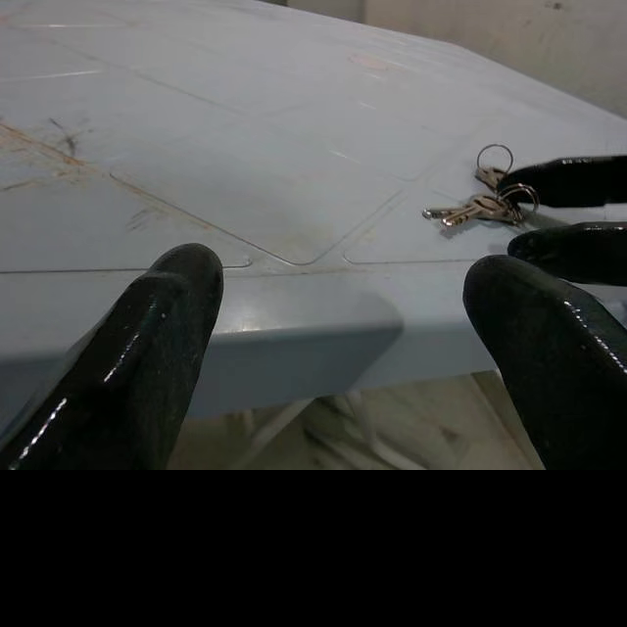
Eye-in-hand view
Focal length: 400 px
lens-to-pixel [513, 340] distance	8.2 cm
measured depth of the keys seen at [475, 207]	21.4 cm
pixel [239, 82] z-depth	30.9 cm
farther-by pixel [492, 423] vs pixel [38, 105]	70.8 cm
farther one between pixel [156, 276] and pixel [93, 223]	pixel [93, 223]
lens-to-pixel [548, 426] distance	7.1 cm
